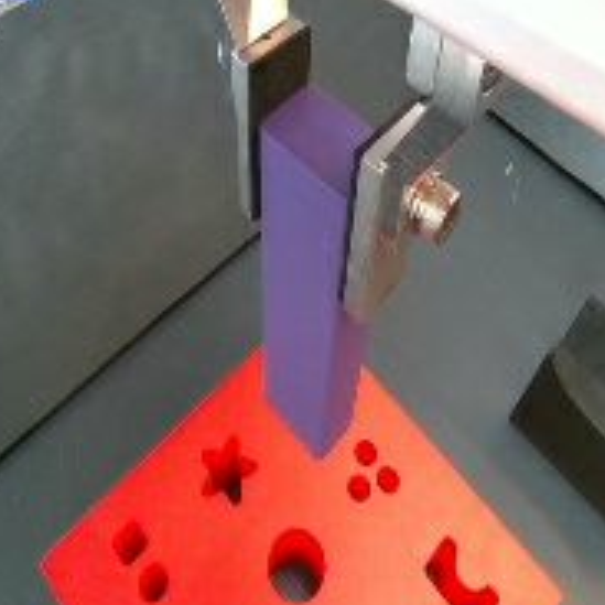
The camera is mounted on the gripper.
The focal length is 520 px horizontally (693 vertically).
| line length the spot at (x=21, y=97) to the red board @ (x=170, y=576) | 282 mm |
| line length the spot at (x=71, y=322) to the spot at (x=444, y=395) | 306 mm |
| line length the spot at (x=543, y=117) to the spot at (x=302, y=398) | 489 mm |
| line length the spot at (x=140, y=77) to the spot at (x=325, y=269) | 341 mm |
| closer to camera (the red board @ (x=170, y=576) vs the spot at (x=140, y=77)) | the red board @ (x=170, y=576) |
